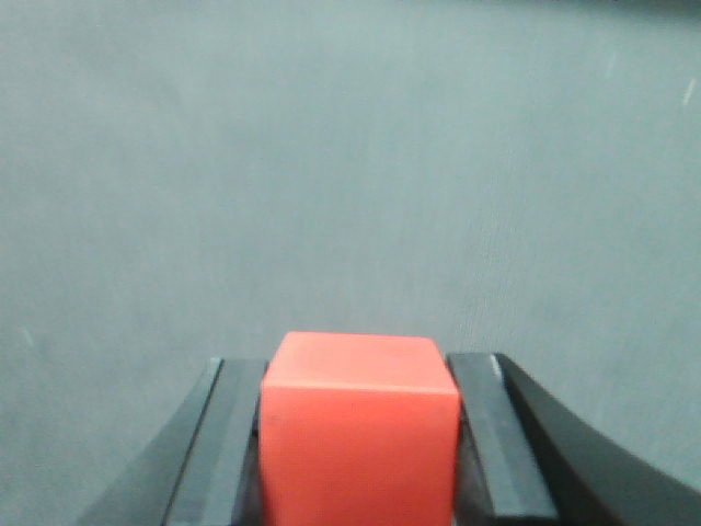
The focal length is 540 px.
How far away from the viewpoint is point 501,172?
553 mm

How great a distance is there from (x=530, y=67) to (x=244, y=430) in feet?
2.34

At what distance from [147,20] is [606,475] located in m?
0.88

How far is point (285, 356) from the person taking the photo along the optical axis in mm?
106

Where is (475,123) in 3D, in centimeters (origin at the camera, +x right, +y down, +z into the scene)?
(14.3, -13.9, 61.8)

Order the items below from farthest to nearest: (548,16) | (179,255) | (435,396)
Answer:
(548,16) > (179,255) > (435,396)

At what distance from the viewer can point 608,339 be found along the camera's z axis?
1.344 ft

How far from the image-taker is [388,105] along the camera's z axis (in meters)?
0.65

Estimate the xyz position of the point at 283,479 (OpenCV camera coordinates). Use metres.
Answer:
(-0.011, 0.040, 0.093)

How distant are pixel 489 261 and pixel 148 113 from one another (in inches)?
16.77

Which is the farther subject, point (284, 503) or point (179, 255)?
point (179, 255)

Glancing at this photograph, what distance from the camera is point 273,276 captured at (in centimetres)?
45.4

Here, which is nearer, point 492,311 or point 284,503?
point 284,503

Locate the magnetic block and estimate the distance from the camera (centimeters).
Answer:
[359,433], 9.2 centimeters

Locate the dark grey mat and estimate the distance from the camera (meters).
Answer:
[330,166], 0.563 meters

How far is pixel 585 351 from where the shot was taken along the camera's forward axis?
40.3cm

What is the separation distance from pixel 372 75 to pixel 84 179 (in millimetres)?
365

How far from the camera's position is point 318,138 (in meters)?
0.60

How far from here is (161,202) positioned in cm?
52.2
